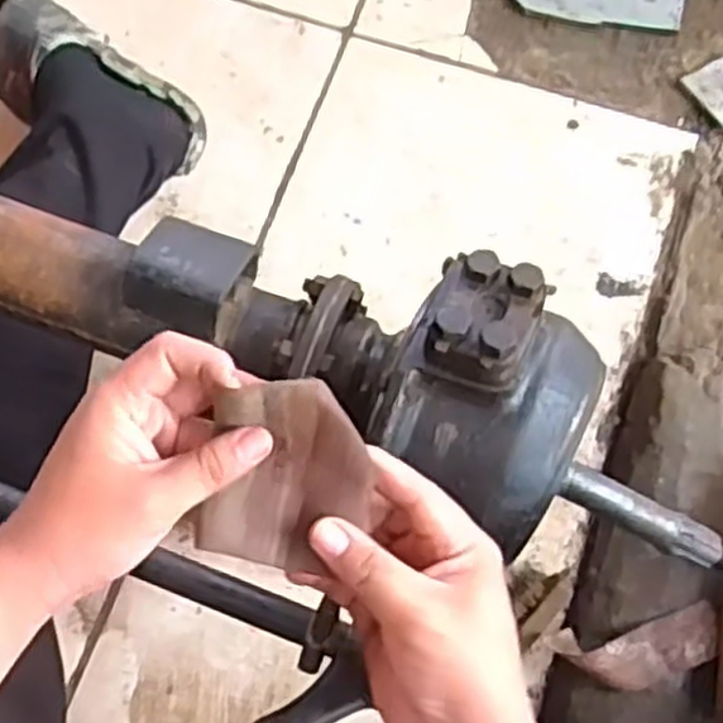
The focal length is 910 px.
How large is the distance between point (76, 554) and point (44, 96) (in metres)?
0.615

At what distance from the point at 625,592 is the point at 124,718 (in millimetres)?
458

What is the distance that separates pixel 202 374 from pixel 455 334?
0.461ft

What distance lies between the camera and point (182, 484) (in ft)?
1.351

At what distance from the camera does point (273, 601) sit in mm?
504

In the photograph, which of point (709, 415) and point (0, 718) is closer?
point (0, 718)

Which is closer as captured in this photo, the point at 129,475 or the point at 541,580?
the point at 129,475

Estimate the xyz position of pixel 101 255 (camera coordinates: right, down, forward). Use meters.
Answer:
(-0.169, -0.068, 0.583)

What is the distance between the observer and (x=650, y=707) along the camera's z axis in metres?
0.777

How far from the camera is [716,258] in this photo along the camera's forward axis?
96.3cm

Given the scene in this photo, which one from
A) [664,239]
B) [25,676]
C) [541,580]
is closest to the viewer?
[25,676]

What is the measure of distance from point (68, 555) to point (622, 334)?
2.166 ft

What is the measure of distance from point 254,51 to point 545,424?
2.239 ft

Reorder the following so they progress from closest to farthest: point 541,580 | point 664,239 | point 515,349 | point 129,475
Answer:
point 129,475 < point 515,349 < point 541,580 < point 664,239

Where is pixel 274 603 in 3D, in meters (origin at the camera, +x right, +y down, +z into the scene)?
(-0.049, 0.137, 0.504)

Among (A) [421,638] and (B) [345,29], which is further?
(B) [345,29]

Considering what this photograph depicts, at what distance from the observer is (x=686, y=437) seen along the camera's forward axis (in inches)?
34.04

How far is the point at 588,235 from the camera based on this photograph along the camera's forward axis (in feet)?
3.156

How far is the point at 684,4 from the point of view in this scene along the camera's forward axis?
104.7 centimetres

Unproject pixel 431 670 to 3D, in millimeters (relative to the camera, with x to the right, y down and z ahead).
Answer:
(32, 141, 411)

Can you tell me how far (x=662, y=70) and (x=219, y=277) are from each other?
26.96 inches

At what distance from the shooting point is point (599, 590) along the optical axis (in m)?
0.822

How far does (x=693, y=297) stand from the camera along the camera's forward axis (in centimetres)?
93.9
